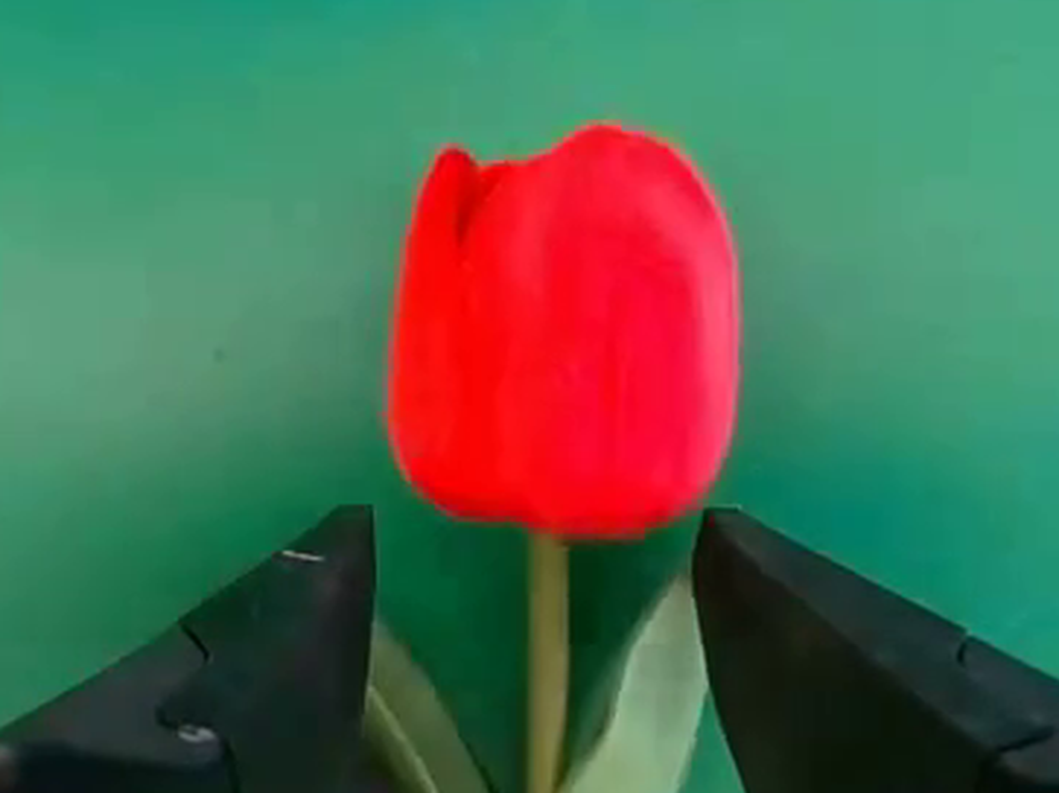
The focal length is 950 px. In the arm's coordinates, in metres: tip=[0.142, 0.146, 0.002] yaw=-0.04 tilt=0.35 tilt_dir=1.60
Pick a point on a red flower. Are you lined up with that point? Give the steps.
Red flower: pixel (564, 322)
Spot straight below the gripper: (501, 532)
Offset right in the image ~ 0.005 m
Offset up in the image ~ 0.025 m
Image right, in the arm's axes = (cos(yaw), sin(yaw)) = (cos(-0.04), sin(-0.04)) = (0.999, -0.040)
Image up, in the arm's axes = (-sin(yaw), cos(yaw)) = (0.040, 0.999)
Move = offset right * image right + offset up * image up = 0.005 * (0.999, -0.040) + 0.025 * (0.040, 0.999) = (0.006, 0.025) m
Target = tip + move = (0.142, 0.146) + (0.006, 0.025) = (0.148, 0.171) m
Length of the move = sqrt(0.006**2 + 0.025**2) = 0.026 m
Lined up (within 0.02 m)? 0.026 >= 0.02, so no
